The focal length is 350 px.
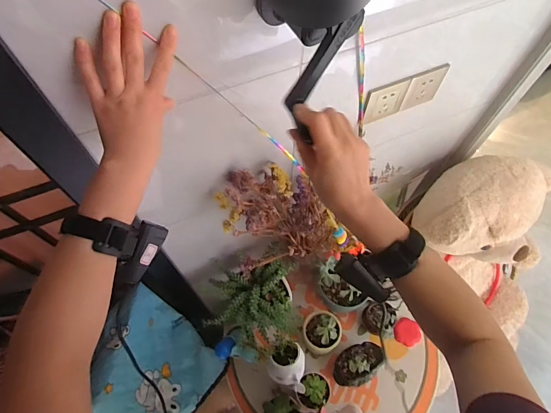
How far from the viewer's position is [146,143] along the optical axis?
0.392 m

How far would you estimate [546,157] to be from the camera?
1.531 metres

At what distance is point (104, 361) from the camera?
2.409 ft

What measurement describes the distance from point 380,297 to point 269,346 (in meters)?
0.455

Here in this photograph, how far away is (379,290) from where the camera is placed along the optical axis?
420 millimetres

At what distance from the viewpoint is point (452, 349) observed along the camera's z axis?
38.0cm

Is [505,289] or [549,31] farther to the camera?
[505,289]

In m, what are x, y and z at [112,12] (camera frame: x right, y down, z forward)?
(-0.155, -0.185, 0.336)

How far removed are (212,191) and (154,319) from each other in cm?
45.5

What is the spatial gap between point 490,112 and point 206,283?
2.733 feet

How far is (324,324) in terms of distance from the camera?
2.868 feet

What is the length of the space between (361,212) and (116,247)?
0.263m

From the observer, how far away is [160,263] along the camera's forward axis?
903mm

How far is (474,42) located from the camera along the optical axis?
0.772 meters

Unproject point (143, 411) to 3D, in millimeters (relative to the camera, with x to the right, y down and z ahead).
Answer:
(-297, 462, 795)

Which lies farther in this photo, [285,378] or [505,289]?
[505,289]

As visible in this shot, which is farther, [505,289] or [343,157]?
[505,289]

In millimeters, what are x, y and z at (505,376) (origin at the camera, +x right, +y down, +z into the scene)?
(230, 170, 354)

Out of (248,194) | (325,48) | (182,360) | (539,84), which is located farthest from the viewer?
(539,84)

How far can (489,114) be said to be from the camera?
33.88 inches

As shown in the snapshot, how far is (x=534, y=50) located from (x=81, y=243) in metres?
0.876

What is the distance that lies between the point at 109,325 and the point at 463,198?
2.935 ft

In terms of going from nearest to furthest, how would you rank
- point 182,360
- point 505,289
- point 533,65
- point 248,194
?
point 248,194 → point 533,65 → point 182,360 → point 505,289
